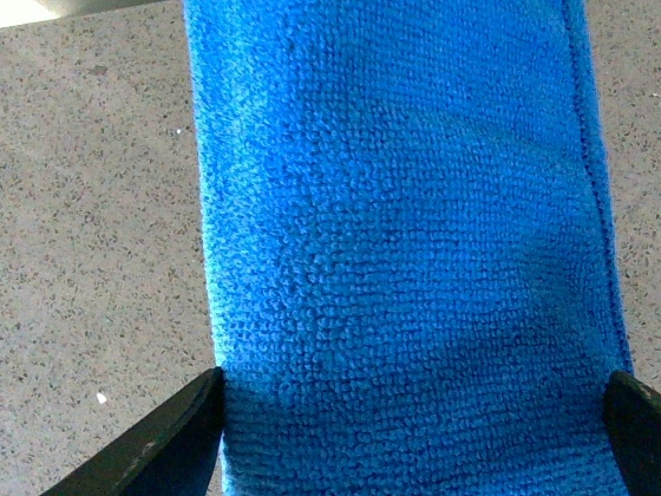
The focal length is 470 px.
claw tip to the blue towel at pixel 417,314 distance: 1.9 centimetres.
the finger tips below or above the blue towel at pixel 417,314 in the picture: Below.
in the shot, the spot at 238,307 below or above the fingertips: Above.
